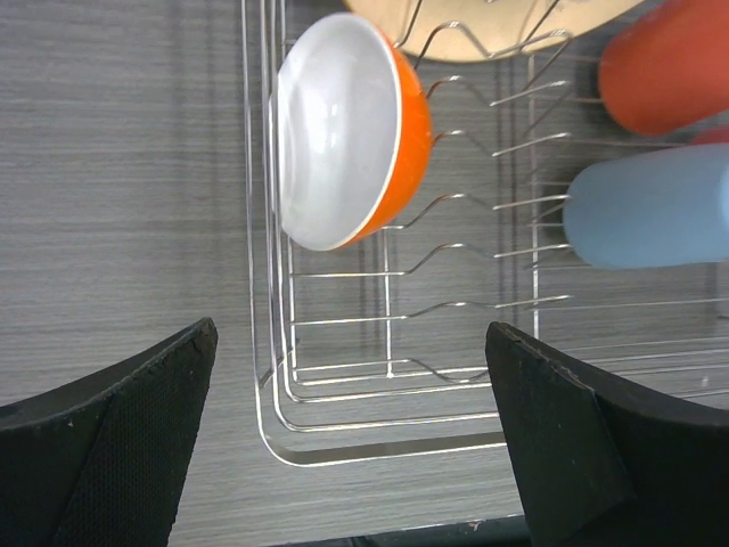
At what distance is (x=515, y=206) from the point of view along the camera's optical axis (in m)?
0.337

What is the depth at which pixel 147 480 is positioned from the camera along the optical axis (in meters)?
0.100

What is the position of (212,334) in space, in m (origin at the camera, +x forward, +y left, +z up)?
(0.150, 0.051, -0.020)

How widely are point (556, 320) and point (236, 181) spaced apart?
0.852ft

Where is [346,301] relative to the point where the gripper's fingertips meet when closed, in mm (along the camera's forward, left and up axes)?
(169, 10, 0)

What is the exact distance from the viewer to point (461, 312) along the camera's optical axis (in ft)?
1.093

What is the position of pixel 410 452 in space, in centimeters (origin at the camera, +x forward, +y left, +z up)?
(33.1, -3.3, -13.1)

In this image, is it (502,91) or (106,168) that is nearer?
(106,168)

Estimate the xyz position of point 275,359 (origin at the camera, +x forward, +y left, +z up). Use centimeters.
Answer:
(30.9, 6.2, -5.8)

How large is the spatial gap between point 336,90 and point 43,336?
241 millimetres

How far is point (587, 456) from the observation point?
8.7 centimetres

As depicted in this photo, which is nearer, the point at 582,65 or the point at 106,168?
the point at 106,168

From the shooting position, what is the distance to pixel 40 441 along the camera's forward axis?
65 millimetres

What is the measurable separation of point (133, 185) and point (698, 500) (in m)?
0.316

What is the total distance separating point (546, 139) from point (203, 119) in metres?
0.249

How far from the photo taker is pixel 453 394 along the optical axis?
1.098 feet

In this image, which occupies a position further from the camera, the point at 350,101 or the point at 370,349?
the point at 370,349

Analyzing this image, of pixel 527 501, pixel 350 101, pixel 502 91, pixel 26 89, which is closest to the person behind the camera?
pixel 527 501

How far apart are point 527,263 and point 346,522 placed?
234mm

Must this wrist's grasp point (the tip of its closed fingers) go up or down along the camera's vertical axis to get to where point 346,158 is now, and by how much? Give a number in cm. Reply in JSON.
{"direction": "up", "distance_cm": 8.2}

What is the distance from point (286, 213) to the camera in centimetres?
25.3

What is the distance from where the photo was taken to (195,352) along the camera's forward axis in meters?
0.130

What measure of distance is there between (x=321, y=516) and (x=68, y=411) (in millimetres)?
289

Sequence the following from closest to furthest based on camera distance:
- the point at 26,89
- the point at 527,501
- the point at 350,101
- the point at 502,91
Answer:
1. the point at 527,501
2. the point at 350,101
3. the point at 26,89
4. the point at 502,91

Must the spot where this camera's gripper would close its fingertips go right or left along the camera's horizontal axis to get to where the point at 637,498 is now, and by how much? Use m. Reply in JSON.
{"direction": "right", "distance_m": 0.048}

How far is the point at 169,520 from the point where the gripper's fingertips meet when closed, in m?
0.074

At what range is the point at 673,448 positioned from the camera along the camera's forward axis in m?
0.064
